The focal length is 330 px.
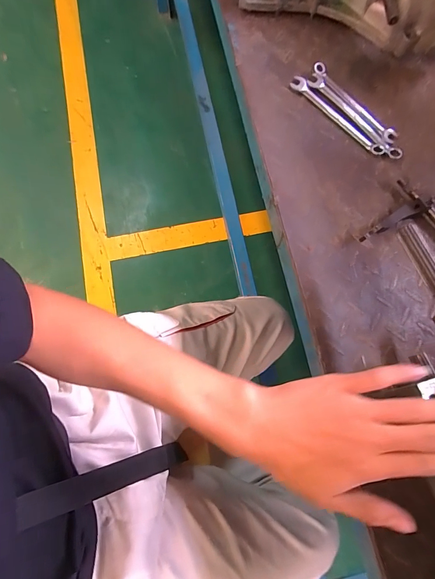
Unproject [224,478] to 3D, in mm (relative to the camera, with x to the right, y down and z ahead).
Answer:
(12, 307, 537)

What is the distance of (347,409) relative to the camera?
25.8cm

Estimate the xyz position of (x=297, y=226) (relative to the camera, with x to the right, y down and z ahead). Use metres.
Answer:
(0.098, -0.077, 0.404)

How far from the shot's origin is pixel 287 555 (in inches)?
19.63

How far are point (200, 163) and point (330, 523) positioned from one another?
111.7 cm

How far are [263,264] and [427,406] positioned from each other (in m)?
0.86

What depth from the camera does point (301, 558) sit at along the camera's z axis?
1.662 feet

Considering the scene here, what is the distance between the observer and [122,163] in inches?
48.58

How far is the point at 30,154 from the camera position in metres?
1.28

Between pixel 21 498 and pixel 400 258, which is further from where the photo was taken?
pixel 400 258

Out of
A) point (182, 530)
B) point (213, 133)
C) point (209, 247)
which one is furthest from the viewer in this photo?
point (209, 247)

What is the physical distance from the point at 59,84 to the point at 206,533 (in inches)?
62.68

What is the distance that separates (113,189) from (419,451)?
3.921 feet

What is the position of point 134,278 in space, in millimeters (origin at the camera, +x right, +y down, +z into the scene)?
(-271, -37, 1086)

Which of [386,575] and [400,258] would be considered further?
[400,258]

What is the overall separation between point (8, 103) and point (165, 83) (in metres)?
0.62

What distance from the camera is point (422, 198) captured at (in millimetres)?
403

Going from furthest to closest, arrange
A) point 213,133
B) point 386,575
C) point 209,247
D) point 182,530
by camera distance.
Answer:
point 209,247
point 213,133
point 182,530
point 386,575

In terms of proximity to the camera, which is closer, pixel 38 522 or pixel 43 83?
pixel 38 522

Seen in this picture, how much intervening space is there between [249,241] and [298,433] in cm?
91.3

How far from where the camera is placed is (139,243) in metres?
1.11

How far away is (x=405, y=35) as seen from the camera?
1.478 ft

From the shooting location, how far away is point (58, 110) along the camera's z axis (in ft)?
4.22
